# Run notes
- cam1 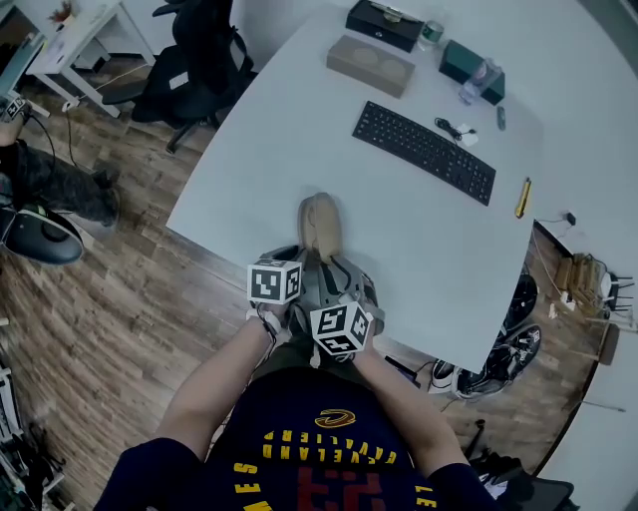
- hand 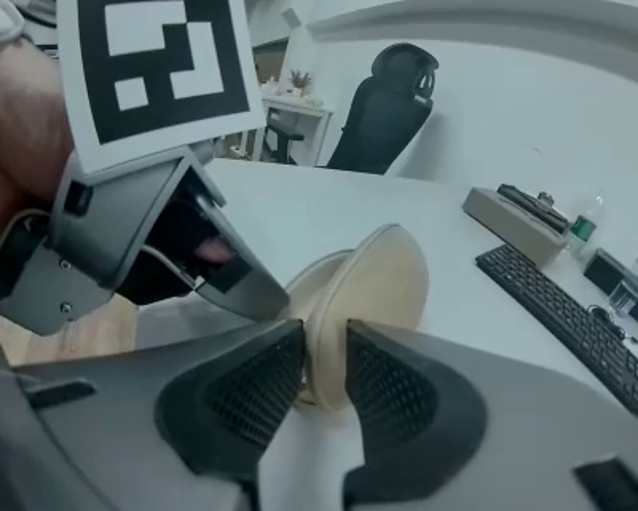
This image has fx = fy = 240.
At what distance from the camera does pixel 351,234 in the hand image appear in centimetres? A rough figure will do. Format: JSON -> {"result_cm": 34}
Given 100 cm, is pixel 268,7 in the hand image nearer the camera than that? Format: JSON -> {"result": false}
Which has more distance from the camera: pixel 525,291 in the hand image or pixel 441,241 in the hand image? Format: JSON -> {"result": "pixel 441,241 in the hand image"}
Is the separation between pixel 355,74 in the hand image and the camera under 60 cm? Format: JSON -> {"result": false}
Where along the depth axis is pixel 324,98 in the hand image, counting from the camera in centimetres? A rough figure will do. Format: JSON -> {"result_cm": 180}
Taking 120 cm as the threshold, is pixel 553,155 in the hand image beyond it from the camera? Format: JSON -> {"result": false}
